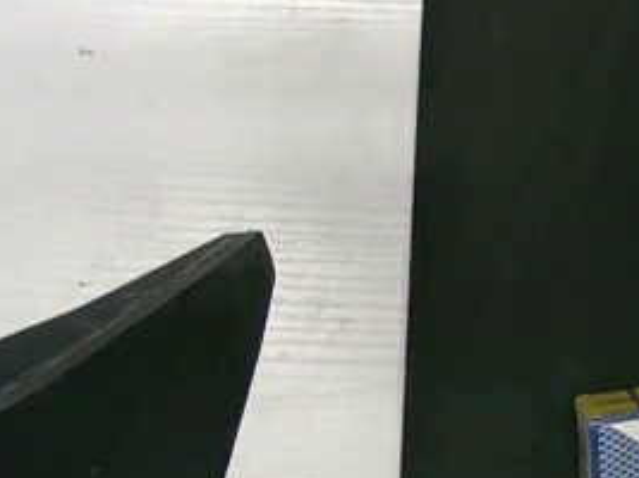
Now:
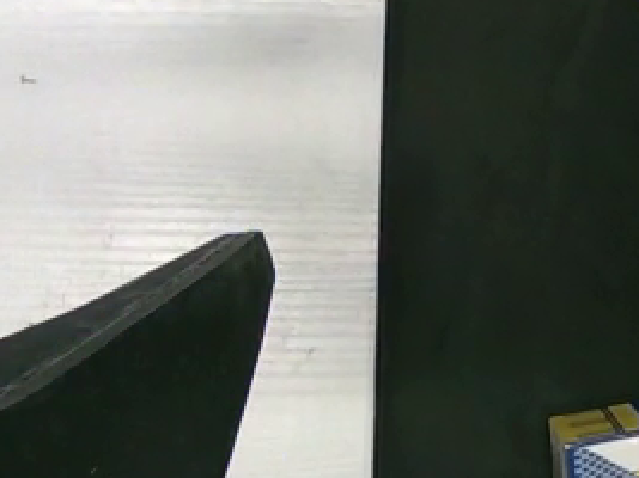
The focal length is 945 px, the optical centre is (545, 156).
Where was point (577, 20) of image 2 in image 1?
[609, 6]
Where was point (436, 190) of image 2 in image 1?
[469, 168]
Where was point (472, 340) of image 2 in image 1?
[501, 317]
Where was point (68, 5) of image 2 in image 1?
out of view
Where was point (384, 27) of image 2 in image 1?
[421, 9]
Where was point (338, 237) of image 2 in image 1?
[374, 211]
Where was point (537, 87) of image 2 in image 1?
[569, 70]
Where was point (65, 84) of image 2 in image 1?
[120, 57]
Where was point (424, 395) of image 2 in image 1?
[454, 369]
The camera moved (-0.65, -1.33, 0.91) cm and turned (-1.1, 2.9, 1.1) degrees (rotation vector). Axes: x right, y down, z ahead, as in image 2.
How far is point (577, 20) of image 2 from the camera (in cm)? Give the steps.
In image 1: (609, 6)
Lens distortion: small
Without the rotation = (609, 6) rotated by (1.1, -2.9, -1.1) degrees = (558, -13)
Parallax in y = -13 − 20 = -33 px
Pixels from centre = -13 − 156 = -169 px
Depth = (focal length × move down − pixels from centre × move ahead) / parallax = (945 × (-1.33) − (-169) × 0.91) / (-33) = (-1256.85 − (-153.79)) / (-33) = -1103.06 / (-33) = 33.4 cm
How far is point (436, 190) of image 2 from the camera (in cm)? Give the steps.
In image 1: (469, 168)
Lens distortion: small
Without the rotation = (469, 168) rotated by (1.1, -2.9, -1.1) degrees = (421, 152)
Parallax in y = 152 − 190 = -38 px
Pixels from centre = 152 − 156 = -4 px
Depth = (focal length × move down − pixels from centre × move ahead) / parallax = (945 × (-1.33) − (-4) × 0.91) / (-38) = (-1256.85 − (-3.64)) / (-38) = -1253.21 / (-38) = 33.0 cm
